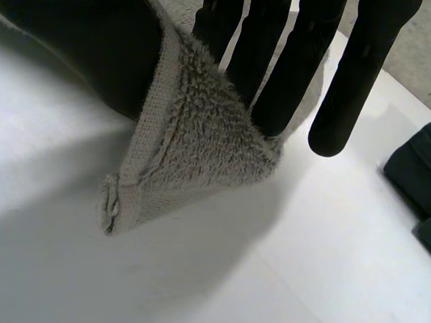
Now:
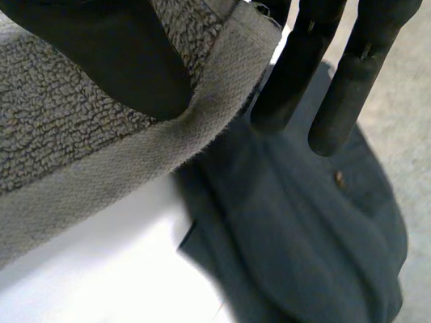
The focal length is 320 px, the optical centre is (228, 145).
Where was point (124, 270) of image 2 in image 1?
out of view
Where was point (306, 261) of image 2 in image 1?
out of view
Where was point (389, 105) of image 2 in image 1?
out of view
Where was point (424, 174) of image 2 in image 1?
out of view
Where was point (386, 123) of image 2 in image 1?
out of view
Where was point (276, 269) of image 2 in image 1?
out of view
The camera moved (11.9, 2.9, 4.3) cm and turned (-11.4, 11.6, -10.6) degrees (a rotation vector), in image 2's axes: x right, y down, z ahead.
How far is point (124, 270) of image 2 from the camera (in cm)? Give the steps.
In image 1: out of view, so can't triangulate
Estimated depth ≈ 16.6 cm
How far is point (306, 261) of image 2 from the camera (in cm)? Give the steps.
In image 1: out of view, so can't triangulate
Estimated depth ≈ 19.7 cm
